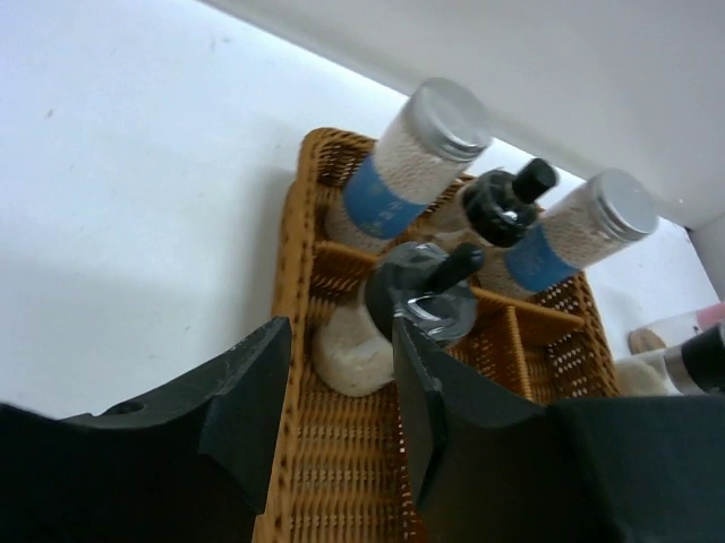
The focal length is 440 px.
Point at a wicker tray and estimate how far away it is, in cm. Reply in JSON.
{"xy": [338, 485], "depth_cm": 27.9}
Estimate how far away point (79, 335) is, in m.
0.263
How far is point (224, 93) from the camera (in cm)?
41.6
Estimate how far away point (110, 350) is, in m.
0.267
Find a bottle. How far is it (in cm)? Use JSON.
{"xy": [438, 132], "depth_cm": 26.0}
